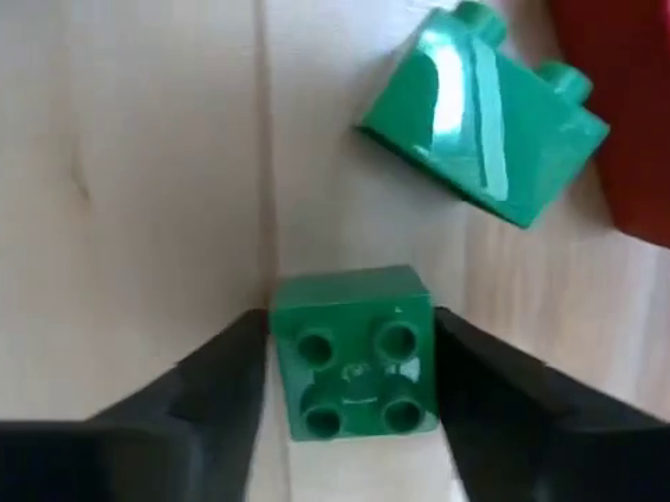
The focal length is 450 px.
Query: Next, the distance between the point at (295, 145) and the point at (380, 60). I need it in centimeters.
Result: Somewhere around 2.4 cm.
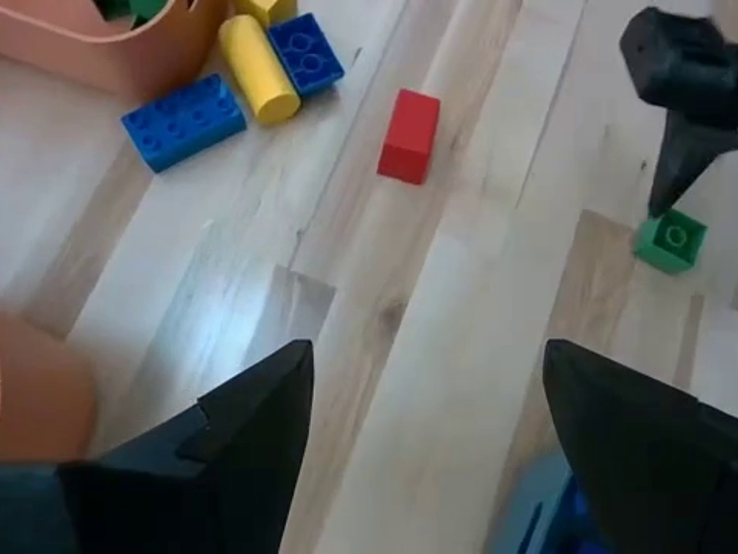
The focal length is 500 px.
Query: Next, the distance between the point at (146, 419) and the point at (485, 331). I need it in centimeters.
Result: Somewhere around 20.3 cm.
